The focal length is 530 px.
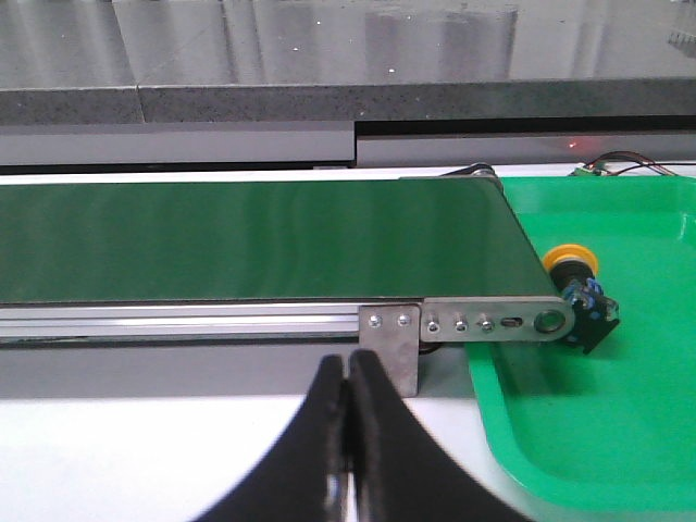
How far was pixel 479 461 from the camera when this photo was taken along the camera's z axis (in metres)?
0.284

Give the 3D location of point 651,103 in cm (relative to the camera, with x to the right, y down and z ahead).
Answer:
(31.7, -14.9, 55.7)

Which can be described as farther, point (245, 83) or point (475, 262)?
point (245, 83)

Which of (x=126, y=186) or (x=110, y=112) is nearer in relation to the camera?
(x=126, y=186)

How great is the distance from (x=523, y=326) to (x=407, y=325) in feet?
0.204

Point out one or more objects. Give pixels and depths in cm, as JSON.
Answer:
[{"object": "metal bracket", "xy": [480, 322], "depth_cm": 28.6}, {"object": "green belt", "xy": [249, 240], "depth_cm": 34.3}, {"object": "button", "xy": [580, 287], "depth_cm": 33.4}, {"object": "green tray", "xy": [610, 436], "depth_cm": 28.9}]

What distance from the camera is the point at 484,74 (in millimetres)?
574

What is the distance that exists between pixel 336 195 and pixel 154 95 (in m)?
0.277

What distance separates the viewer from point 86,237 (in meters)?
0.349

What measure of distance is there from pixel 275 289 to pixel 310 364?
2.97 inches

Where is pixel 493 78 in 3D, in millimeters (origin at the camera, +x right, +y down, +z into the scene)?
(154, -175, 557)

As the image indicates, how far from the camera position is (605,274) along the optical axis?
1.378ft

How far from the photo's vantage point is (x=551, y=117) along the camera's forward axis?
590mm

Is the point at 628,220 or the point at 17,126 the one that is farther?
the point at 17,126

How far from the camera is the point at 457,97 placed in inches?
21.88

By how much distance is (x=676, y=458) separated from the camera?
27.7cm

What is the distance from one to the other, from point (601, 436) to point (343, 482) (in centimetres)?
26.7

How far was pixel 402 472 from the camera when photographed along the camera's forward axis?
0.071 meters
